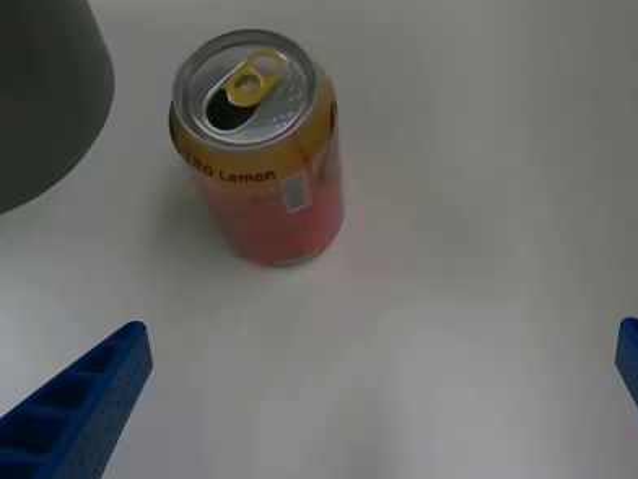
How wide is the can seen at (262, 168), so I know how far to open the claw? 62 millimeters.
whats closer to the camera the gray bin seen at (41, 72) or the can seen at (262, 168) The can.
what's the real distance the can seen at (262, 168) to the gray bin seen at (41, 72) 144 millimeters.
